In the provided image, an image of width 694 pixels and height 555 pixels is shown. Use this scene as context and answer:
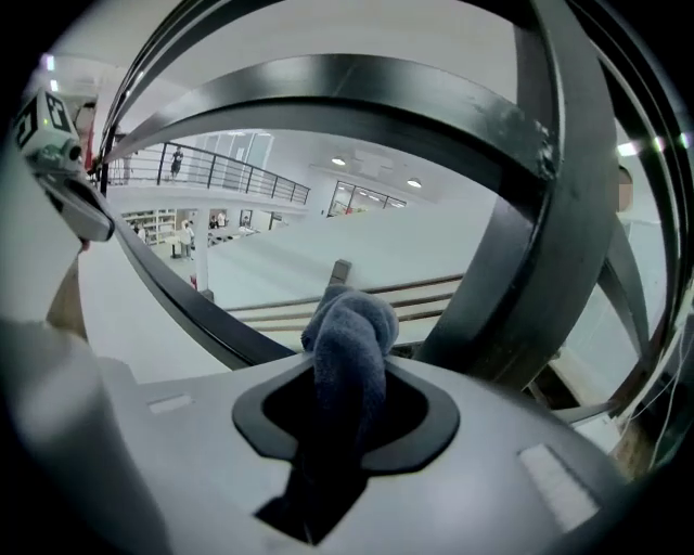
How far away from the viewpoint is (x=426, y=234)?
1387 millimetres

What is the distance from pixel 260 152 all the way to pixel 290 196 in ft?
7.680

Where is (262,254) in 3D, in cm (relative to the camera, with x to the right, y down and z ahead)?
(-106.9, -24.4, 184.0)

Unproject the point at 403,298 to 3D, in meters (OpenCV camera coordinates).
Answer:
(0.513, 0.238, 1.551)

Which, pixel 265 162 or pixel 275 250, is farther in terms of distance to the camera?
pixel 265 162

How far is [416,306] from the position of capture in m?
1.536

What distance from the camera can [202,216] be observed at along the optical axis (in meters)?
3.006

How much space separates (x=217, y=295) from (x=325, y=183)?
6.903 metres

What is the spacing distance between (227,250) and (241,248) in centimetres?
31.1

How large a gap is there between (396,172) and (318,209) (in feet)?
12.991

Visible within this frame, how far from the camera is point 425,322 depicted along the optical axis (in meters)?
1.548

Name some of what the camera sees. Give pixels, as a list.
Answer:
- bunched blue cloth (350, 348)

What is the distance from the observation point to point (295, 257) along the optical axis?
5.730ft

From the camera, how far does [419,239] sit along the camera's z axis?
4.628 ft

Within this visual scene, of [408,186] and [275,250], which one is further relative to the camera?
[408,186]

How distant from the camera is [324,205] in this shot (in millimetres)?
7554

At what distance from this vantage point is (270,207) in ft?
16.671

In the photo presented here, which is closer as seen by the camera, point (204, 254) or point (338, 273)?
point (338, 273)
